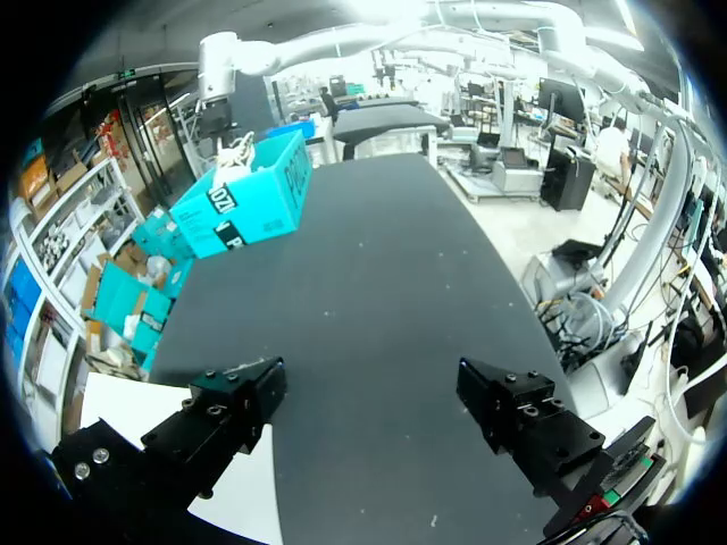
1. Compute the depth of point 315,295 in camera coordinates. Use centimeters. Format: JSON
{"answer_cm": 37.3}
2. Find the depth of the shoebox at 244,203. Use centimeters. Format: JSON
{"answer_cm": 42.6}
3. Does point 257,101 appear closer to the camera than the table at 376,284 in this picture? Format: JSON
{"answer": false}
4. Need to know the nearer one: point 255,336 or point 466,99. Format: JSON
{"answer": "point 255,336"}
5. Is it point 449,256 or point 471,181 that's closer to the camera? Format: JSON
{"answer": "point 449,256"}
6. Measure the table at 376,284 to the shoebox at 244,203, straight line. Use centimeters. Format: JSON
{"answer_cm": 31.6}
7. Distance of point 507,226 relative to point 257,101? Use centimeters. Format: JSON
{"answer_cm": 198.2}
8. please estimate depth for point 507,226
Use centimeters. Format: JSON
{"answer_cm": 153.5}
